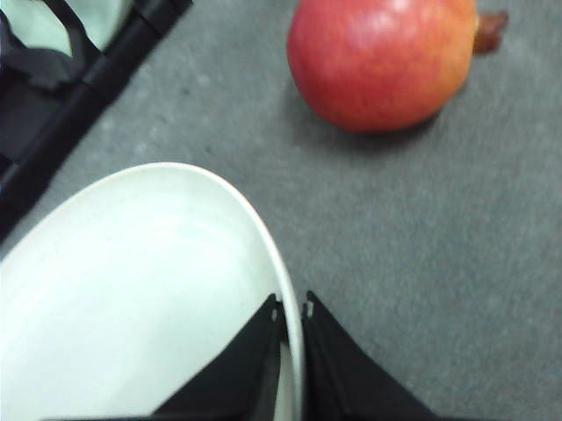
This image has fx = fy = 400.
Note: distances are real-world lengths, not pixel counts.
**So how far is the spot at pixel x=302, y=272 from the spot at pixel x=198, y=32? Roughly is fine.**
about 20 centimetres

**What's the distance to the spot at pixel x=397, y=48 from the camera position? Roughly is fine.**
about 15 centimetres

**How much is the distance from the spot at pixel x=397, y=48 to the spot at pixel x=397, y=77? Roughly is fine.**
about 1 centimetre

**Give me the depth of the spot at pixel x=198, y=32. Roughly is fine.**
about 28 centimetres

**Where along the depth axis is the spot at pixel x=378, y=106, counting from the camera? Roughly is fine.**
about 16 centimetres

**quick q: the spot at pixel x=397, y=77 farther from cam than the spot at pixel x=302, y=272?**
nope

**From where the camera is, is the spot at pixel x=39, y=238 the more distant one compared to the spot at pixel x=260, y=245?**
yep

